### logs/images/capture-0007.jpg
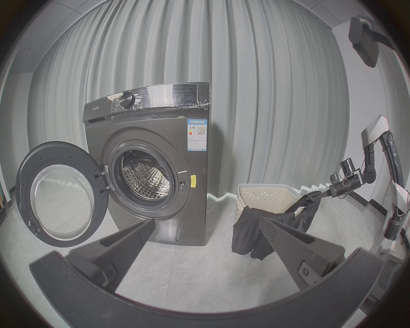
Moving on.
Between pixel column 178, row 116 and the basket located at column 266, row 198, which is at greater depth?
The basket located at column 266, row 198.
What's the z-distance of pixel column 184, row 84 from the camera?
32.2 centimetres.
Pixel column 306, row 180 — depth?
111.8 centimetres.
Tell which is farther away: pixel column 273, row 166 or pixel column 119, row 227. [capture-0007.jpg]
Pixel column 273, row 166.
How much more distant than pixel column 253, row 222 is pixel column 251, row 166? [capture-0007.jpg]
64.2 centimetres.
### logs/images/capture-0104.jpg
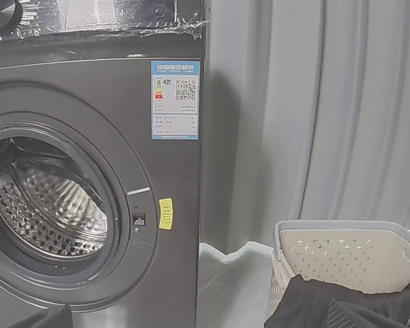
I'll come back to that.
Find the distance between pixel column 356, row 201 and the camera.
109.5 centimetres.
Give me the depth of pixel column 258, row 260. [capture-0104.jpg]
107.3 centimetres.
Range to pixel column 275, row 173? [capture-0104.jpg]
105.3 centimetres.
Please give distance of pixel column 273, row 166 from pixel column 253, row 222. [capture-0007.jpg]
82.2 centimetres.
